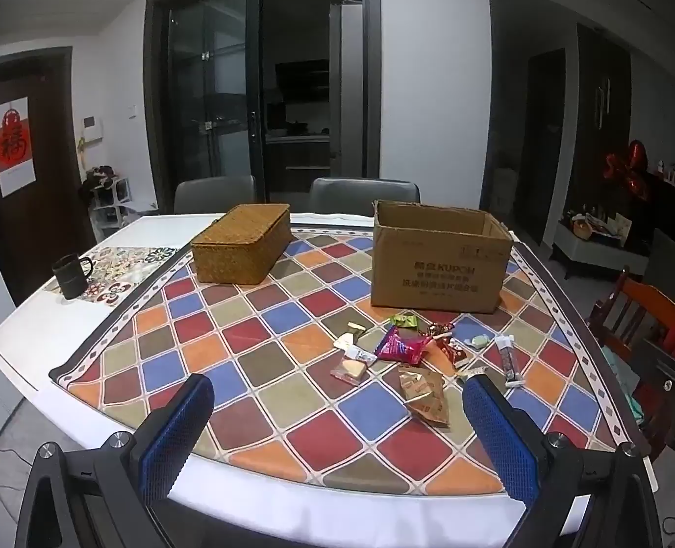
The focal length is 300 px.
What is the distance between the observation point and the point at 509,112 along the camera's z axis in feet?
9.446

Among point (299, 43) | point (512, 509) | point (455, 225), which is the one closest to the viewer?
point (512, 509)

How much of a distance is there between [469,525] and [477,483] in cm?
5.2

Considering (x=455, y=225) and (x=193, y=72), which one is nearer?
(x=455, y=225)

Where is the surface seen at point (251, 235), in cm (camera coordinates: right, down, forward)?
(-17.1, -7.8, 58.1)

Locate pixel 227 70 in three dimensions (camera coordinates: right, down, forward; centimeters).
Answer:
(-68.1, -128.5, 148.2)

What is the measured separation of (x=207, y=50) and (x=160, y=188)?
102.6 cm

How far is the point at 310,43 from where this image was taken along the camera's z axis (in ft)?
9.328

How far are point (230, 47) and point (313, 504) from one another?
2111 millimetres

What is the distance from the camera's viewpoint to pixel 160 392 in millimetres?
349

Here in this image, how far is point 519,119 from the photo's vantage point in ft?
9.304

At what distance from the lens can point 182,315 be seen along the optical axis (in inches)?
19.83

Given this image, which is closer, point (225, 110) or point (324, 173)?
point (225, 110)

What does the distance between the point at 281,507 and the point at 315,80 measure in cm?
393.4

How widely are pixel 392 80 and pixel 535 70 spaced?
2.559m

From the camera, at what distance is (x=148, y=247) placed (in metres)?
0.794

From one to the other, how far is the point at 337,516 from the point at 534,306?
52.7 cm

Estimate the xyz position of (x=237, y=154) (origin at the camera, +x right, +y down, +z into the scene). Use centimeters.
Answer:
(-64.4, -78.3, 177.3)

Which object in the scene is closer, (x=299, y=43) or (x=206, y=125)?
(x=206, y=125)

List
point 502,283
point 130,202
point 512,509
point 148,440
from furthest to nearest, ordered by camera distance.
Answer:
point 130,202
point 502,283
point 512,509
point 148,440

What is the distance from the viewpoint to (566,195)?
2028 millimetres

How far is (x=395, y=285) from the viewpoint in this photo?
49.4 cm

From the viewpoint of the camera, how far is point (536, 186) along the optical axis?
8.851 feet
